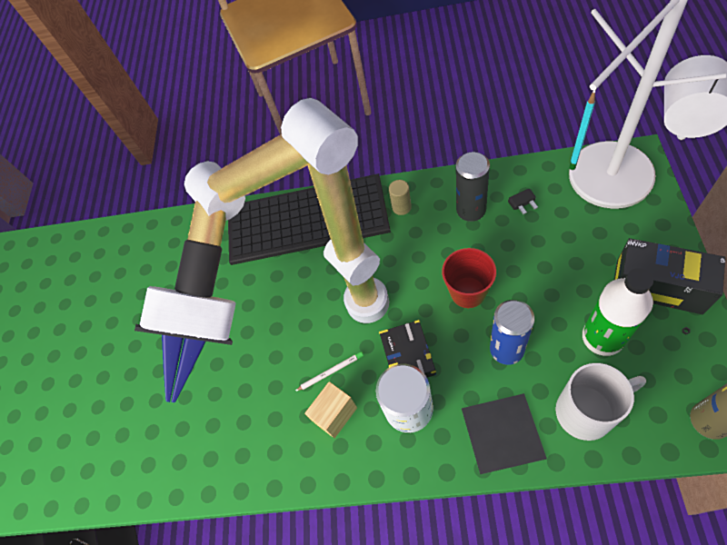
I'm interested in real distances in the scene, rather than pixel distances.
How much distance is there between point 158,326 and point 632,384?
0.62m

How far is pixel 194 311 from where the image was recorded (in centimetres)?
71.1

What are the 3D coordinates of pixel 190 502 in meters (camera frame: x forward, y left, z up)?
(0.830, 0.262, -0.348)

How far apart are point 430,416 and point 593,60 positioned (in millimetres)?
2101

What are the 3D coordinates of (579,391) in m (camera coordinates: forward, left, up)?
(0.814, -0.320, -0.176)

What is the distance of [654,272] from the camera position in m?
0.81

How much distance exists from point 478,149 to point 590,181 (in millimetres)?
1308

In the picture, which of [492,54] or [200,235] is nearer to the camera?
[200,235]

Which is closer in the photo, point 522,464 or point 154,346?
point 522,464

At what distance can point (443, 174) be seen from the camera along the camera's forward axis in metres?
1.04

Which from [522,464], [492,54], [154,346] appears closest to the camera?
[522,464]

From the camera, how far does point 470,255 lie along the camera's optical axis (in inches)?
34.67

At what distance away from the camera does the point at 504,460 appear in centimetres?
78.6

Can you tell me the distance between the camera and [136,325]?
0.70 metres

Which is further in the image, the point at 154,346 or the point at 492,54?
the point at 492,54

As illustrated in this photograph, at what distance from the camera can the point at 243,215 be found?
1045mm

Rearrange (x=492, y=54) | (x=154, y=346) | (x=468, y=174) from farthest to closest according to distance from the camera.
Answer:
(x=492, y=54) → (x=154, y=346) → (x=468, y=174)

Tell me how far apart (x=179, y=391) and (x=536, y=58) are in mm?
2245

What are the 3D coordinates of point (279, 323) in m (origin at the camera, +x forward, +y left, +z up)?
(0.946, 0.145, -0.088)

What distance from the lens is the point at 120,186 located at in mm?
2437

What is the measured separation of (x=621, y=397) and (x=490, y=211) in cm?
38.8

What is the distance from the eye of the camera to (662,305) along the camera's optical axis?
856 mm

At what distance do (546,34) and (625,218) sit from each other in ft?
6.07
